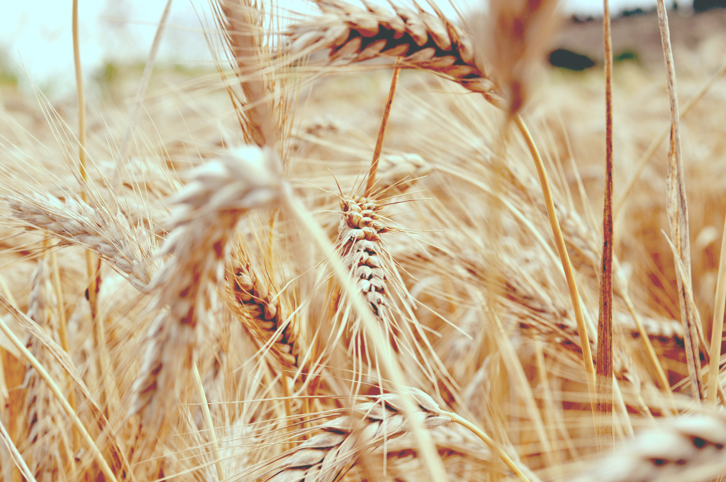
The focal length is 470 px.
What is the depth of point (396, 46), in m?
0.140
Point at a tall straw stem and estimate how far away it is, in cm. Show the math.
Pixel: (563, 258)
Endpoints: (518, 114), (594, 401)
Size in the image = √((594 − 518)² + (401 − 114)²) = 297 px
Physical size ≈ 10.0 cm
Distance from the camera = focal length × physical size / size in the image = 470 × 10.0 / 297 = 15.8 cm
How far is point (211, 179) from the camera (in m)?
0.094
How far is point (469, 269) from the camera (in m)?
0.218
